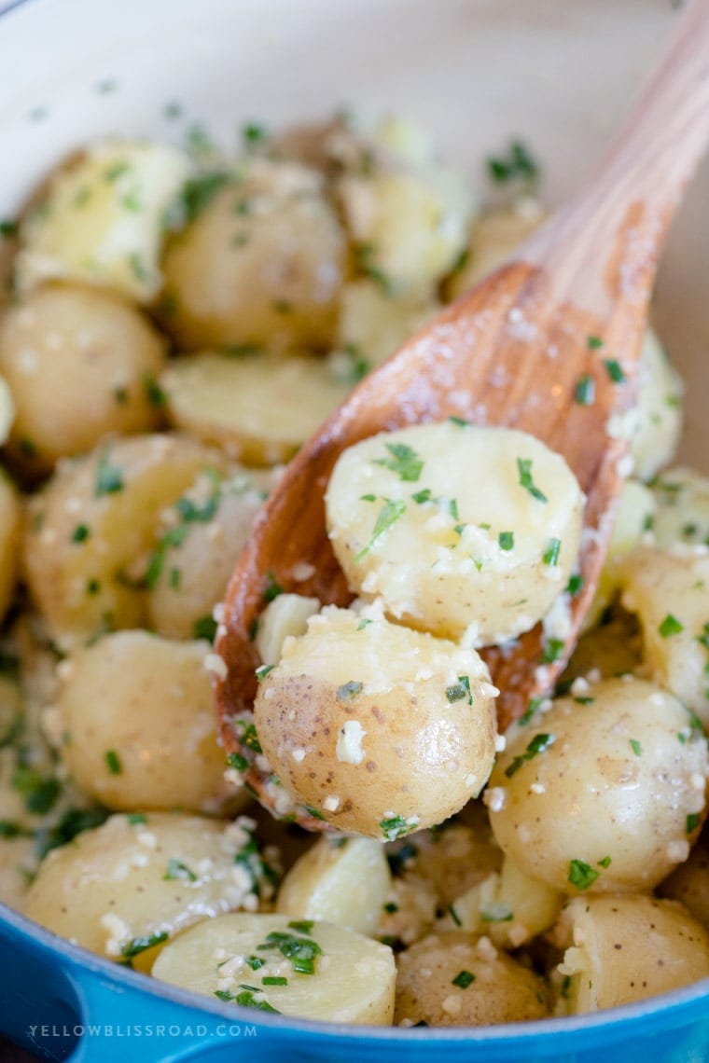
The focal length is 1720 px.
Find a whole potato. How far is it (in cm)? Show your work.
Pixel: (145, 880)
Edge pixels: (24, 905), (260, 857)
Size in pixels = √((260 − 24)² + (905 − 857)²) = 241 px
Physical size ≈ 3.7 cm
Distance = focal length × physical size / size in pixels = 1720 × 3.7 / 241 = 26.4 cm
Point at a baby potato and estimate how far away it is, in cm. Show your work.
Pixel: (455, 528)
Edge pixels: (326, 498), (576, 555)
Size in pixels = √((576 − 326)² + (555 − 498)²) = 256 px
Physical size ≈ 3.9 cm
Distance = focal length × physical size / size in pixels = 1720 × 3.9 / 256 = 26.2 cm
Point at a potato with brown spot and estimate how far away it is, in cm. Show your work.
Pixel: (378, 723)
Edge pixels: (263, 676), (488, 769)
Size in pixels = √((488 − 263)² + (769 − 676)²) = 243 px
Physical size ≈ 3.4 cm
Distance = focal length × physical size / size in pixels = 1720 × 3.4 / 243 = 24.1 cm
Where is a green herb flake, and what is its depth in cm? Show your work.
Pixel: (382, 523)
Edge pixels: (356, 561), (401, 499)
Size in pixels = √((401 − 356)² + (561 − 499)²) = 77 px
Physical size ≈ 1.1 cm
Distance = focal length × physical size / size in pixels = 1720 × 1.1 / 77 = 24.6 cm
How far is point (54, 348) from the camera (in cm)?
32.8
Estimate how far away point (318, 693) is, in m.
0.240
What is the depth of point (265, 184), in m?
0.345
